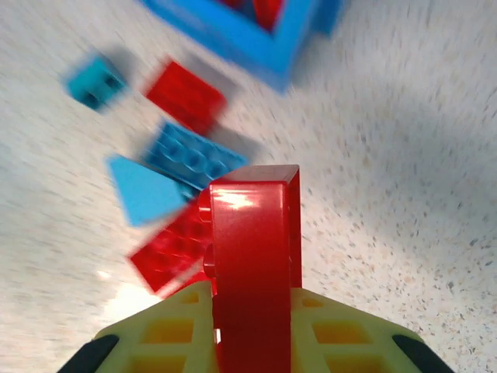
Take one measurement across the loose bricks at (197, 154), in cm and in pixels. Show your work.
Real span ≈ 3.2 cm
Endpoints: (184, 183), (205, 138)
Apparent span = √((205 - 184)² + (183 - 138)²) = 50 px
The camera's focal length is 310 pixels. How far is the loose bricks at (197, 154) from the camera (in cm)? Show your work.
Depth = focal length × real span / apparent span = 310 × 3.2 / 50 = 19.8 cm
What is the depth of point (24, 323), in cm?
22.6
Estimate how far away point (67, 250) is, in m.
0.226
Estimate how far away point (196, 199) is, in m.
0.197
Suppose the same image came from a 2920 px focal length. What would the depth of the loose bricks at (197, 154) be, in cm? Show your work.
Depth = focal length × real span / apparent span = 2920 × 3.2 / 50 = 186.9 cm
